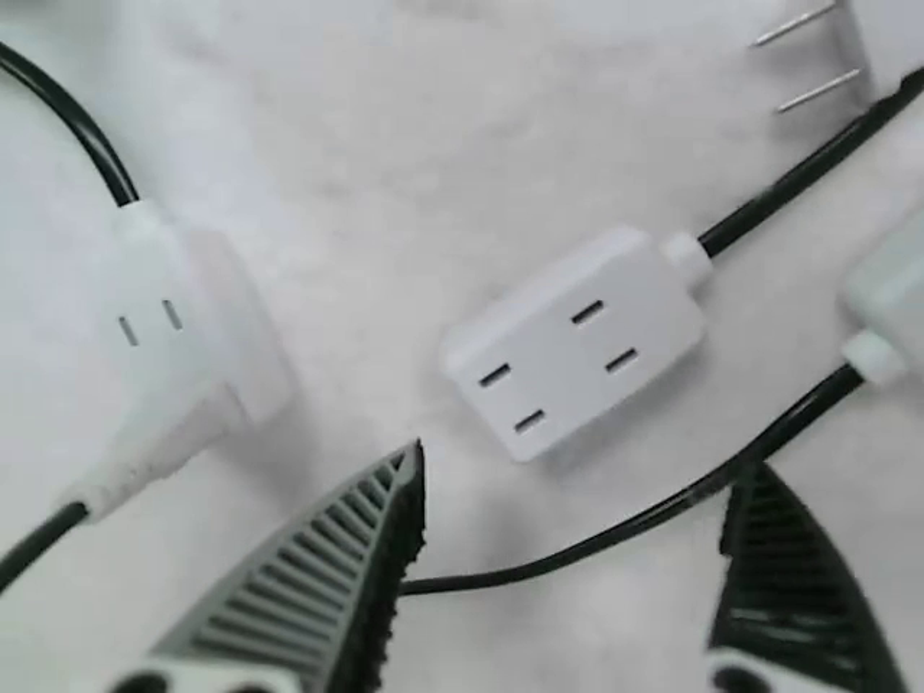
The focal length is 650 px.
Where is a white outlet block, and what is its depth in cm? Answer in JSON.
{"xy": [578, 340], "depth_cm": 12.5}
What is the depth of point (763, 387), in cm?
13.5
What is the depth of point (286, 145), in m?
0.125
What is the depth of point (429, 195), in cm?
12.6
